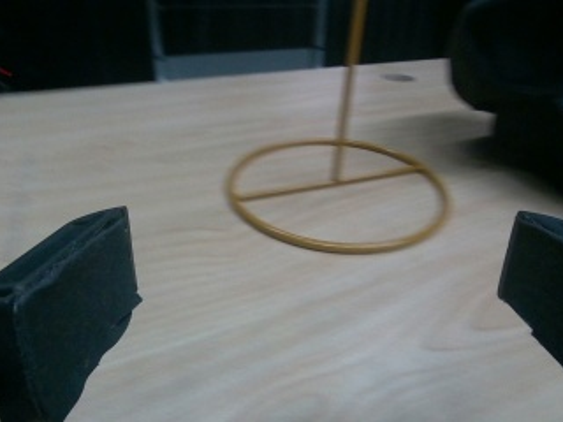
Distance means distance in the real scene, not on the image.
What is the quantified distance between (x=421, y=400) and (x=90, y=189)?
9.72 inches

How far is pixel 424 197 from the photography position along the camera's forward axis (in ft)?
0.897

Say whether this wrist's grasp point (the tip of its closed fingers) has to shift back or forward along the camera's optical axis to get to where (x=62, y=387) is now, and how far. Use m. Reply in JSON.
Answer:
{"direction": "back", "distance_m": 0.050}

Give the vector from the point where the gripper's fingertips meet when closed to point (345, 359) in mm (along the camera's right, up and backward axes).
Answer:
(17, -55, -47)

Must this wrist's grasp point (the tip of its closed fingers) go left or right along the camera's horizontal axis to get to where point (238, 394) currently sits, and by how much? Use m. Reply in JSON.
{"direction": "left", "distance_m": 0.026}

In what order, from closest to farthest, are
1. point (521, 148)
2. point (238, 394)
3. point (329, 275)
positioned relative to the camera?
point (238, 394)
point (329, 275)
point (521, 148)

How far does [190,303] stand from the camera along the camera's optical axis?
0.185 m

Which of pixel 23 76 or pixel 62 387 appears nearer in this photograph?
pixel 62 387

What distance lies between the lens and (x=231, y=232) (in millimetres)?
234

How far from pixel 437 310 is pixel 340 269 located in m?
0.052

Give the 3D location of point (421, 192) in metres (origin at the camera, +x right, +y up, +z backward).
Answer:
(0.103, 0.014, -0.280)

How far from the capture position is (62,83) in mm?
1699

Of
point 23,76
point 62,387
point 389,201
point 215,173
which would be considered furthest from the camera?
point 23,76

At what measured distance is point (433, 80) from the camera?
0.562 m

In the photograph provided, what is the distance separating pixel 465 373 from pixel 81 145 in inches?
13.27

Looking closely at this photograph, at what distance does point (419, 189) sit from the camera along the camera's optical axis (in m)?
0.283

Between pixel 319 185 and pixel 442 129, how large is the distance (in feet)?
0.617

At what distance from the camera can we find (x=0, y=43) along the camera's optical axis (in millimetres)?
1615

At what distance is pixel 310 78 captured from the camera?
0.554 meters

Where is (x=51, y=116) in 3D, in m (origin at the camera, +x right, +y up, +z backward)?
(-0.242, 0.099, -0.401)

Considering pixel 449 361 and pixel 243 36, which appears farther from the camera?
pixel 243 36

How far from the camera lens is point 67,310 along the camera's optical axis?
65 millimetres

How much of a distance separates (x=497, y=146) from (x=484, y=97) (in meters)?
0.078

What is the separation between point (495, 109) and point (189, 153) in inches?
10.10

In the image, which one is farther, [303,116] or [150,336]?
[303,116]

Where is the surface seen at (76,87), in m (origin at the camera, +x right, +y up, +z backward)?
(-0.901, 0.546, -1.671)

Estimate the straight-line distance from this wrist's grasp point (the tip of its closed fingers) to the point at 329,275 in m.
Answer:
0.095
